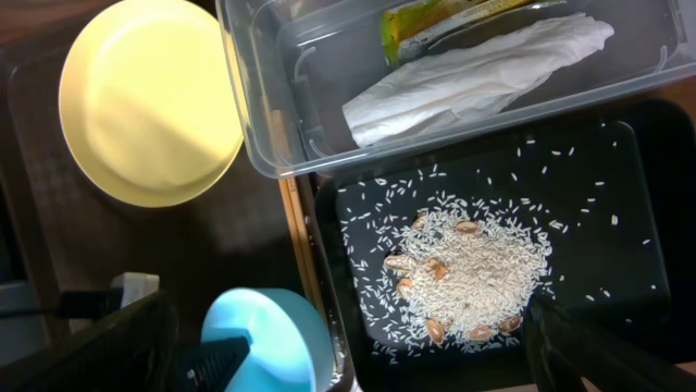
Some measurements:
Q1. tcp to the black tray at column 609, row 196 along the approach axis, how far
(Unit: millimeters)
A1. About 184 millimeters.

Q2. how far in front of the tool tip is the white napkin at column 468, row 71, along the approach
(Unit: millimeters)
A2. The white napkin at column 468, row 71 is 209 millimeters ahead.

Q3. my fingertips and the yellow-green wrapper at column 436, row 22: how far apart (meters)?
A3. The yellow-green wrapper at column 436, row 22 is 0.249 meters away.

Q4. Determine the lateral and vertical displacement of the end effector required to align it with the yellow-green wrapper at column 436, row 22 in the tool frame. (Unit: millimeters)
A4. Go 68 millimeters right and 79 millimeters up.

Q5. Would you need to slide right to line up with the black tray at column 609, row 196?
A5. yes

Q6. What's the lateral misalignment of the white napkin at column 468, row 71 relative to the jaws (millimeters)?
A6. That's 92 millimeters right.

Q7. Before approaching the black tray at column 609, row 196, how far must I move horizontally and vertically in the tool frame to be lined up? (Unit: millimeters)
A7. It's 211 millimeters right and 47 millimeters down in the gripper's frame.

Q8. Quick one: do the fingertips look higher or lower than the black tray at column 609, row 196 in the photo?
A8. The fingertips are lower in the photo.

